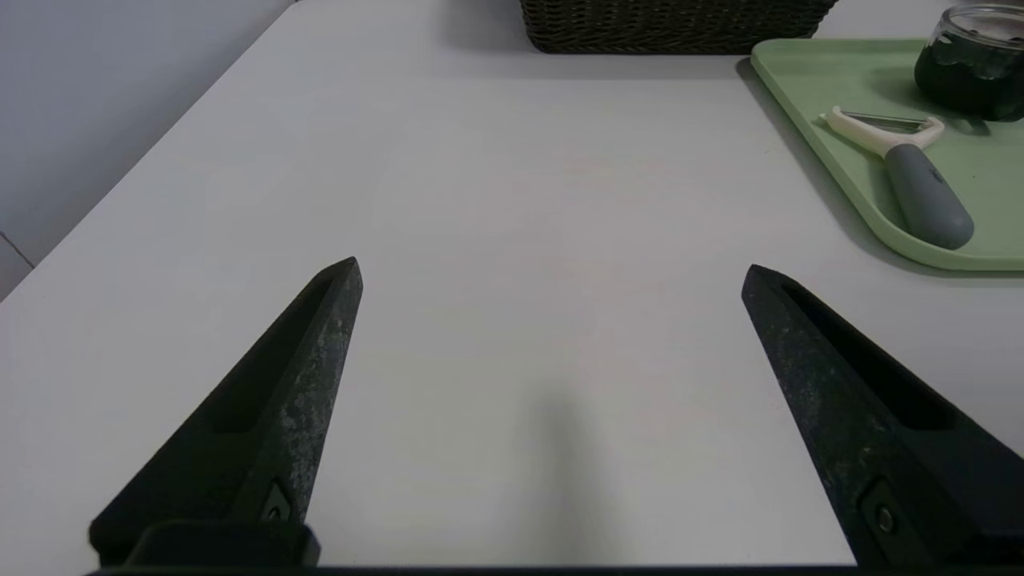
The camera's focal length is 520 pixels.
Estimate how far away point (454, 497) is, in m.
0.17
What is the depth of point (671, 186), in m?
0.29
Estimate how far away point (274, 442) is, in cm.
7.4
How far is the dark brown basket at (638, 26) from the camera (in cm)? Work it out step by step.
Physical span ≈ 23.1 cm
Edges: (526, 26), (816, 26)
Span in pixels = 816 − 526 = 290 px
Depth = focal length × physical span / span in pixels = 520 × 23.1 / 290 = 41.4 cm
